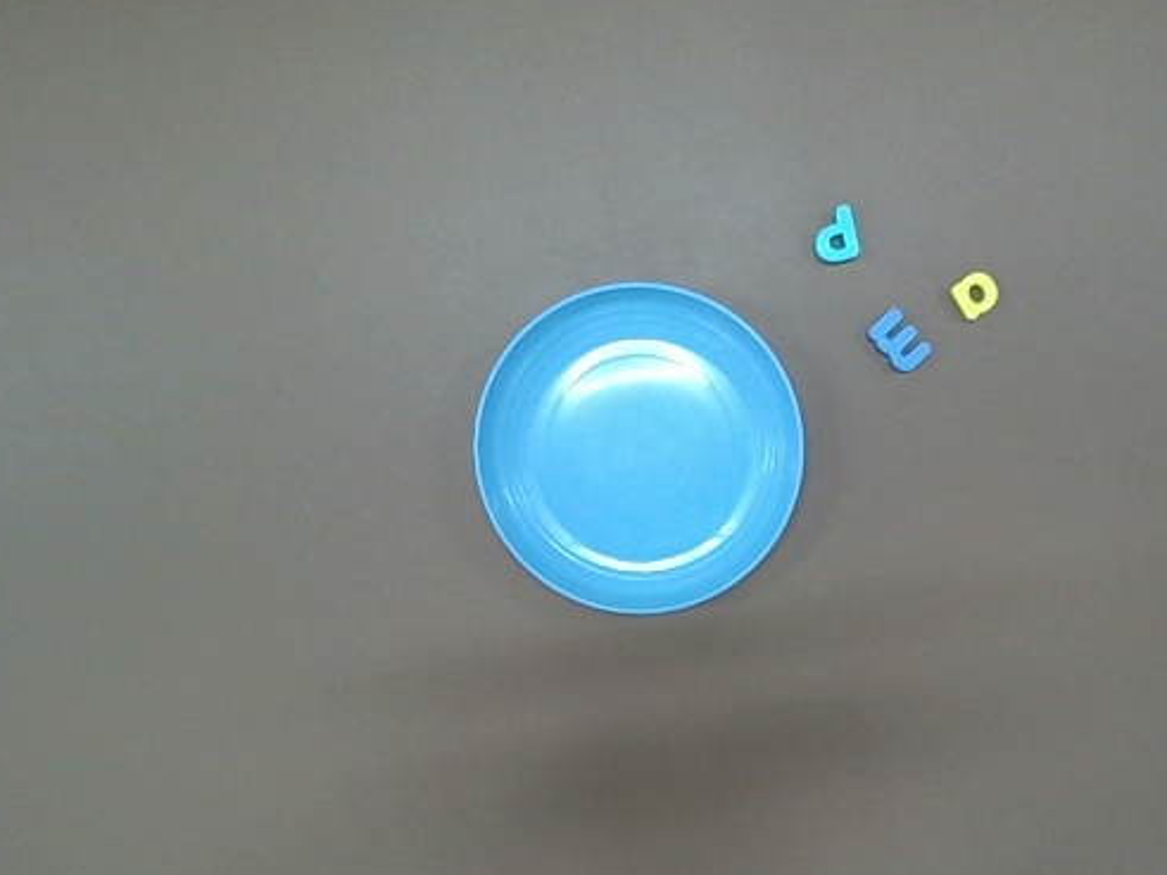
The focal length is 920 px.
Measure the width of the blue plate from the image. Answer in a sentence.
Measured across, the blue plate comes to 19.7 cm.
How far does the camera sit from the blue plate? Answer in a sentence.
Looking through the camera, the blue plate is about 57.2 cm away.
